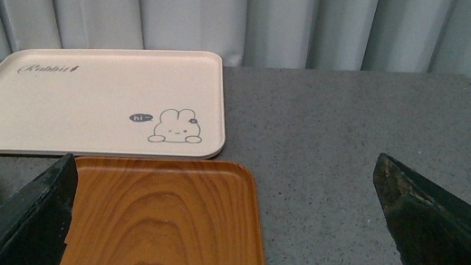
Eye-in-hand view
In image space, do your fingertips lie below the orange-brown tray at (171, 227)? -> Nope.
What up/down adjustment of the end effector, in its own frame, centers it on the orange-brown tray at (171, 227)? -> Down by 9.1in.
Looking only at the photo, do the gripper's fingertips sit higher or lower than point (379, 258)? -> Higher.
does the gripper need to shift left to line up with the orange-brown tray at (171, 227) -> Yep.
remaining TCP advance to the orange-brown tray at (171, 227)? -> Roughly 6.2in.
